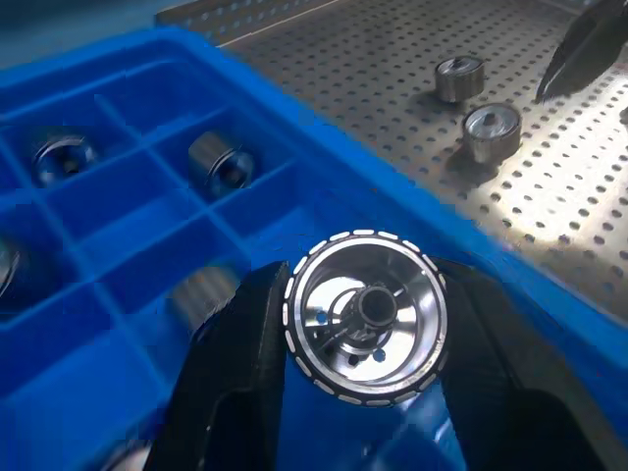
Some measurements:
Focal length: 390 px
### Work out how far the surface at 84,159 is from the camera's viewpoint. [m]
0.207 m.

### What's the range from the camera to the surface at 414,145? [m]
0.273 m.

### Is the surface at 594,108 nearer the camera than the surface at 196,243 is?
No.

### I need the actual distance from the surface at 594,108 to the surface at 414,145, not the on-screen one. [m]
0.167 m.

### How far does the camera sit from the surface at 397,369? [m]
0.087 m.

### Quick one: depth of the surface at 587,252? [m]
0.218 m.

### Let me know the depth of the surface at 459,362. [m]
0.080 m.

